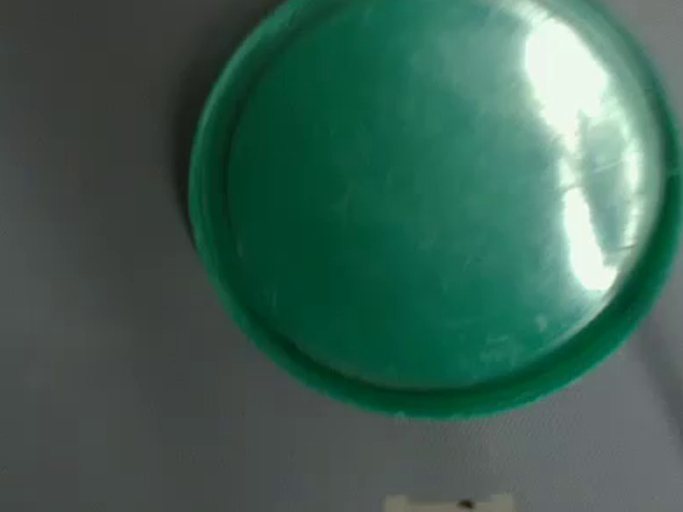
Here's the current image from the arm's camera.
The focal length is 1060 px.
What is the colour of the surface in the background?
The background surface is grey.
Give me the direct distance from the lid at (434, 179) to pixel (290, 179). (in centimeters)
about 2.6 centimetres
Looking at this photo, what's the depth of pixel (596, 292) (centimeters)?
about 19.5 centimetres
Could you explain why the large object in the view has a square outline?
The large object does not have a square outline; it is round.
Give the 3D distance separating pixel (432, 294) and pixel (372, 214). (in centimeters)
about 1.9 centimetres
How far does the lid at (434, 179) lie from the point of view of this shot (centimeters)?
about 19.0 centimetres
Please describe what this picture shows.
The picture shows a round, glossy green object resembling a lid, with bright reflections on its right side, against a grey surface, and a small pale object partly visible at the bottom edge.
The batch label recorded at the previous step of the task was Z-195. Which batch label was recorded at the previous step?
Batch label Z-195.
